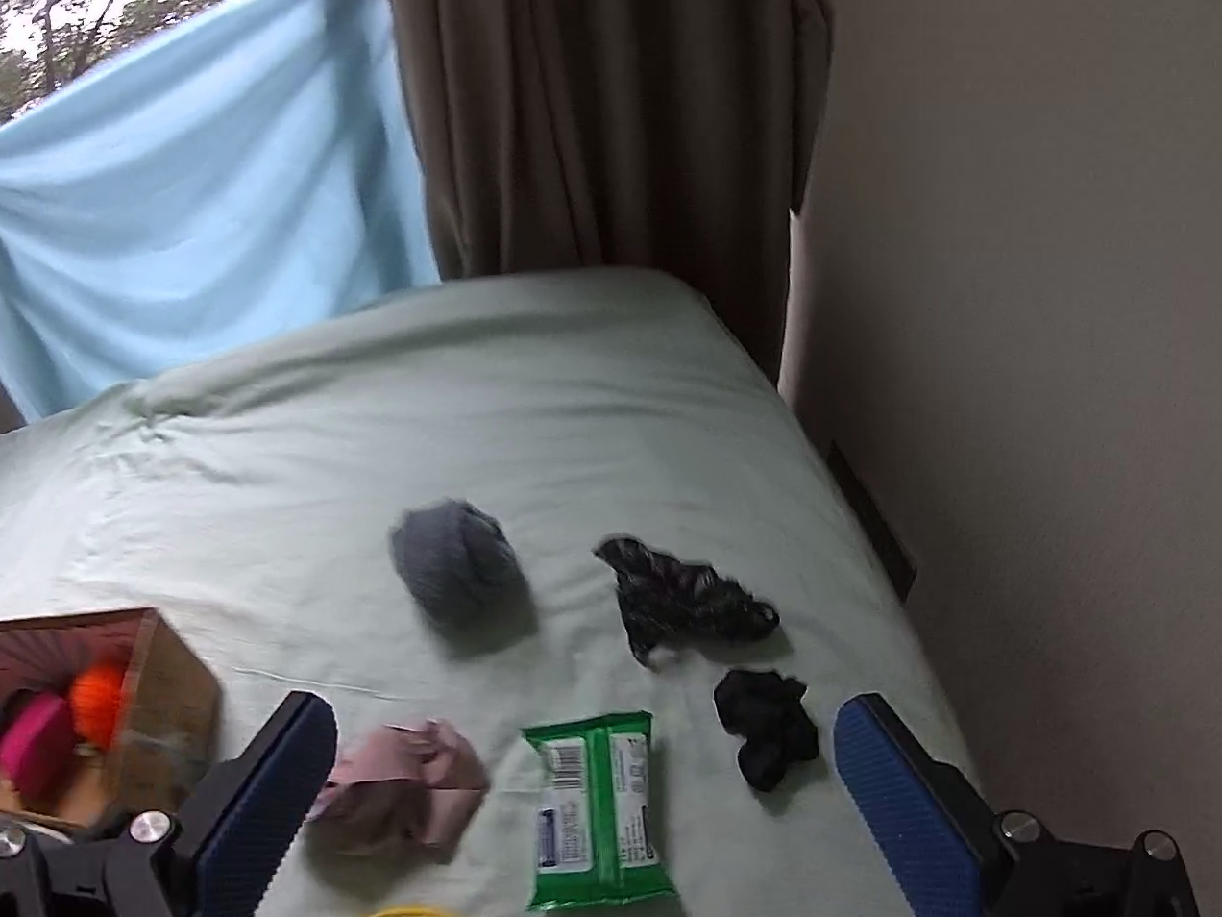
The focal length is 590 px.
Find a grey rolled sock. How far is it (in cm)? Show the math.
Location: (456, 573)
Edge pixels: (424, 507), (491, 625)
Apparent size = √((491 − 424)² + (625 − 507)²) = 136 px
Actual size ≈ 9.6 cm
Distance = focal length × actual size ÷ apparent size = 590 × 9.6 ÷ 136 = 41.6 cm
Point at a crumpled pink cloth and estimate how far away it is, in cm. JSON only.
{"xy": [413, 775], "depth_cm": 30.6}
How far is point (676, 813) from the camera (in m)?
0.31
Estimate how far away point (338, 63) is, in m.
0.67
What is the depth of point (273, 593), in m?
0.45
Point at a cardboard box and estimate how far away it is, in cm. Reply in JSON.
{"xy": [173, 693], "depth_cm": 32.6}
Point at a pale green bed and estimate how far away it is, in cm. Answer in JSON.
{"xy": [408, 395], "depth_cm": 62.6}
